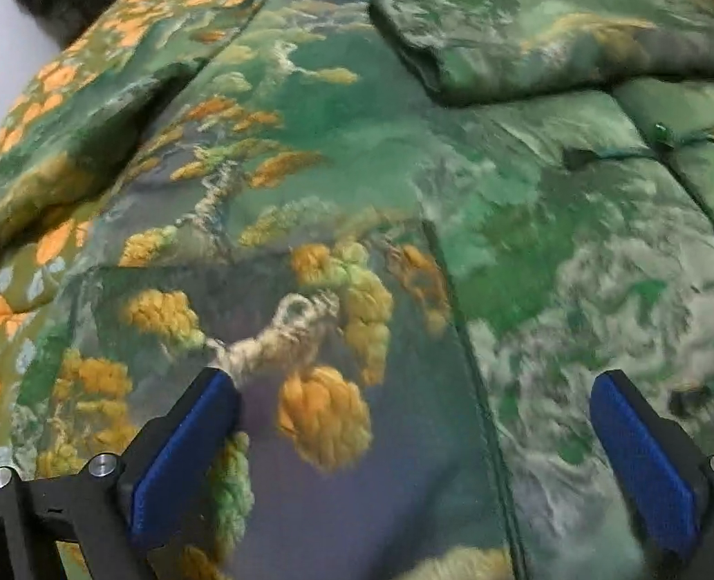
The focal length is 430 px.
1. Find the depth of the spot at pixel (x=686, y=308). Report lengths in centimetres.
9.3cm.
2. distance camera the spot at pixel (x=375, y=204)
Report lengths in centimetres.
13.9cm.
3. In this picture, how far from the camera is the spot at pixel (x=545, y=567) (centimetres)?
7.1cm.
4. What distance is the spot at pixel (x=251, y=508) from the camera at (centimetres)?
9.3cm.
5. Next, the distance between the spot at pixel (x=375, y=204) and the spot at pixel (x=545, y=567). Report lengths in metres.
0.117m.
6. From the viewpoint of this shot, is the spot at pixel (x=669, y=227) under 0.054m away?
No.
